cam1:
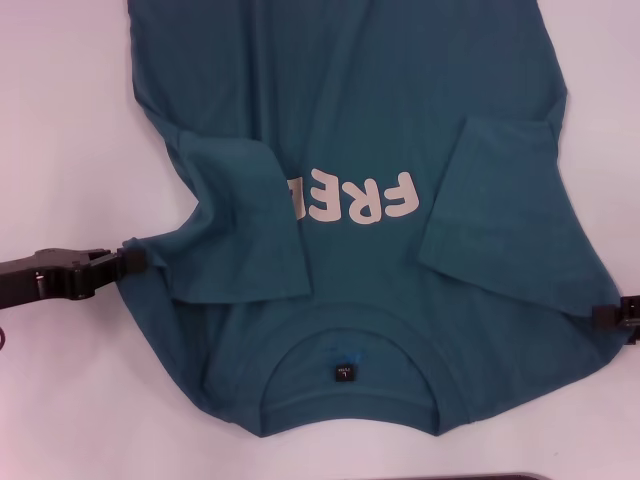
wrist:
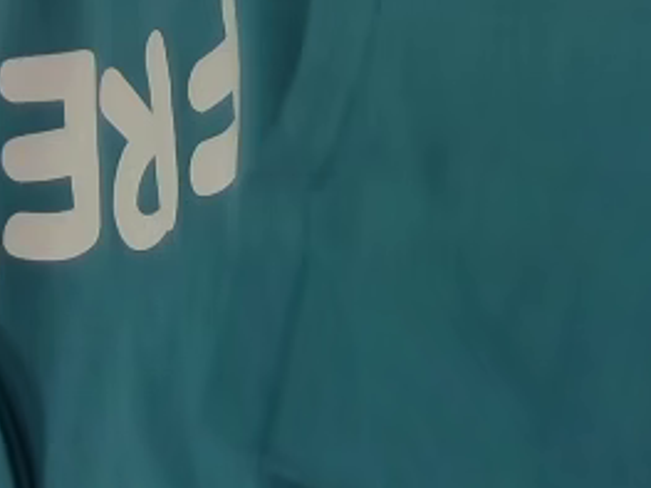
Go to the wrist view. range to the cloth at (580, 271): 24 centimetres
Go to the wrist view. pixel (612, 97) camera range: 24 centimetres
